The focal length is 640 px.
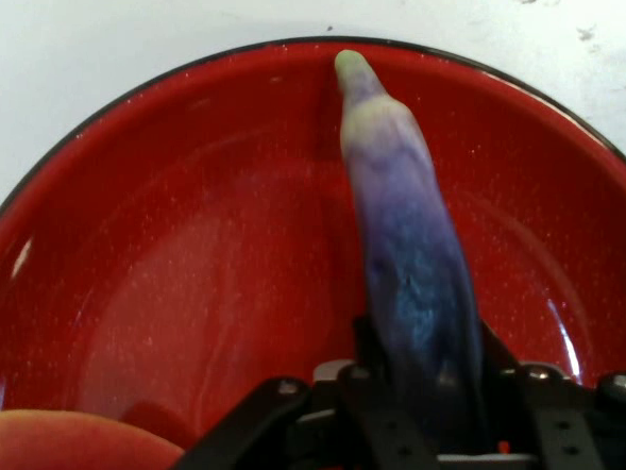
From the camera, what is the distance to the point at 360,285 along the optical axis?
0.229 metres

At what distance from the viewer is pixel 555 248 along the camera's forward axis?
0.733ft

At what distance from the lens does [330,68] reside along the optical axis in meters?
0.219

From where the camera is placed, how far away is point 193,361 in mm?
226

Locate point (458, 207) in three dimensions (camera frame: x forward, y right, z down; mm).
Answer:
(232, 52, -10)

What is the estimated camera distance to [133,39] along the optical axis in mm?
257

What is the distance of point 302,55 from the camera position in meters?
0.216

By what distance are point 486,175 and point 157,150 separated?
11.6cm

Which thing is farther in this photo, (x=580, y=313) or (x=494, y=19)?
(x=494, y=19)

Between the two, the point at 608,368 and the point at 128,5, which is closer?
the point at 608,368

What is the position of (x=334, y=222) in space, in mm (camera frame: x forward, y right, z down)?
(234, 8, -4)

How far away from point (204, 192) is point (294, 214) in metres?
0.035

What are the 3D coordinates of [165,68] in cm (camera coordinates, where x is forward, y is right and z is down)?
(25.4, -5.8, -6.5)

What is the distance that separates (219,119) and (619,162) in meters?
0.132

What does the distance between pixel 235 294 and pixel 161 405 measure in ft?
0.152

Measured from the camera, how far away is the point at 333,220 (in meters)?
0.234

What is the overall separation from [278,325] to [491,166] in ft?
0.305

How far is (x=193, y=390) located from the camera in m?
0.224

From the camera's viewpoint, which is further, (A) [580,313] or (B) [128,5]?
(B) [128,5]

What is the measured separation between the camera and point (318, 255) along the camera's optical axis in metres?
0.232

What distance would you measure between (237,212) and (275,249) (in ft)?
0.066
